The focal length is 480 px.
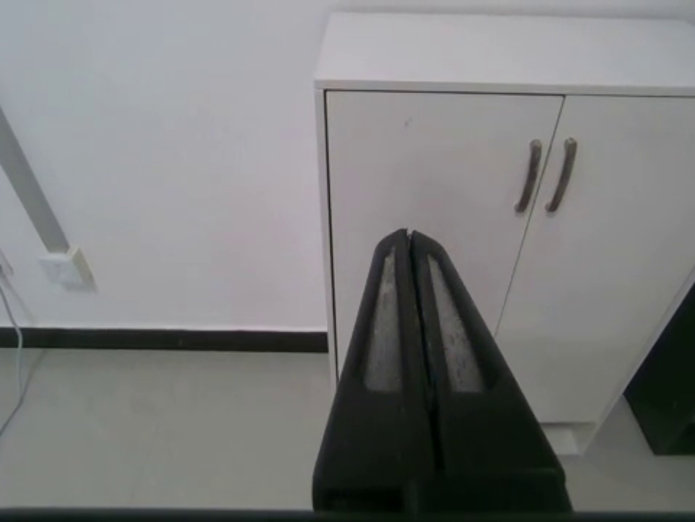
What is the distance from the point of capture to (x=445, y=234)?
0.575 meters

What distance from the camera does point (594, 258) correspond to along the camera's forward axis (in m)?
0.603

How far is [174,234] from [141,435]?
1.420 feet

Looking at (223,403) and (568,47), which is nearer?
(568,47)

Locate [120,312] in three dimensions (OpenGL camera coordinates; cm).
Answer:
(-50.7, -11.6, -108.4)

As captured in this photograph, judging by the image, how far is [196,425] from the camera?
1.017 metres

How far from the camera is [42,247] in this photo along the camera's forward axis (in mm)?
951

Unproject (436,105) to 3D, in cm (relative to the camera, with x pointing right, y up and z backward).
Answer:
(8.9, 15.5, -47.0)

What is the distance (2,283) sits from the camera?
1.039 metres

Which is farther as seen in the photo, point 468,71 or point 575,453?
point 575,453

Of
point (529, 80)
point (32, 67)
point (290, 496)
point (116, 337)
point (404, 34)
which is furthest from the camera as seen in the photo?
point (116, 337)

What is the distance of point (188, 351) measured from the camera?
114.9 centimetres

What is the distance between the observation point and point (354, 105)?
46.8 centimetres

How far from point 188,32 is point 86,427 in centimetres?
82.0

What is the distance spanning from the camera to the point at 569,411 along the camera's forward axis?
2.759ft

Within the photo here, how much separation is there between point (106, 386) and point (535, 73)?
1068 mm

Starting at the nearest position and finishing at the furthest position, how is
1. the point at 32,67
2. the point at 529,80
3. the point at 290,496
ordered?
the point at 529,80, the point at 32,67, the point at 290,496

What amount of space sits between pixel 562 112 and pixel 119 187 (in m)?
0.743

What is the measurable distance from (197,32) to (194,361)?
72.5 centimetres

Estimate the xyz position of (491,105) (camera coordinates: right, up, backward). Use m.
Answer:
(0.145, 0.156, -0.471)

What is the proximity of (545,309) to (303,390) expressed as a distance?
0.598 m

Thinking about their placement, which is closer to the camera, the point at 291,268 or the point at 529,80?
the point at 529,80

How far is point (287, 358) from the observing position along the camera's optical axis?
1.131 m
